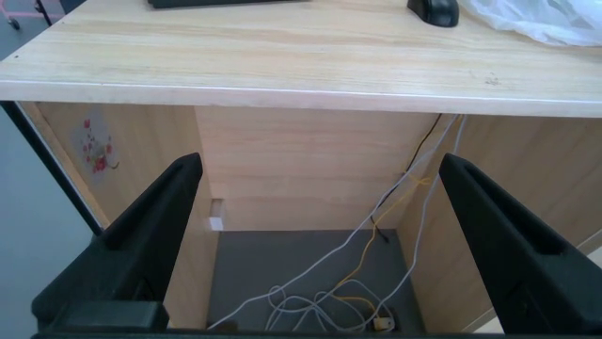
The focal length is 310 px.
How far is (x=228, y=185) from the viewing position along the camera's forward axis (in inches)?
40.05

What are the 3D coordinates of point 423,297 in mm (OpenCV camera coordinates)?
(441, 411, 1047)

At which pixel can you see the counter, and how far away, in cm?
(281,56), 30.6 cm

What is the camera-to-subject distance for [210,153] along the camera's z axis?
2.979 ft

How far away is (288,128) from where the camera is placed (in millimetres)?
864

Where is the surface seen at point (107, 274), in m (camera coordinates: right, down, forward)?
(-0.044, 0.023, 0.073)

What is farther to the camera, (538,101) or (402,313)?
(402,313)

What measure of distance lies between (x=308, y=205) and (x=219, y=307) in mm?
455

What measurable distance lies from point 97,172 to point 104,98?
154 mm

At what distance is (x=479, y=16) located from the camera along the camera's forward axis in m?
0.417

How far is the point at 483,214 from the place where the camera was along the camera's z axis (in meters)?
0.099

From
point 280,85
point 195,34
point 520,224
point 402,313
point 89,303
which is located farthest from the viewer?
point 402,313

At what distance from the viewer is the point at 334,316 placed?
40.75 inches

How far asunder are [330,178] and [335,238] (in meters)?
0.297

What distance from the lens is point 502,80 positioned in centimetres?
30.9

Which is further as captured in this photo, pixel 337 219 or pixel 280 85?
pixel 337 219

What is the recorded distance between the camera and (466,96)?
0.934 ft

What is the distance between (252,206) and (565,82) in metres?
0.934
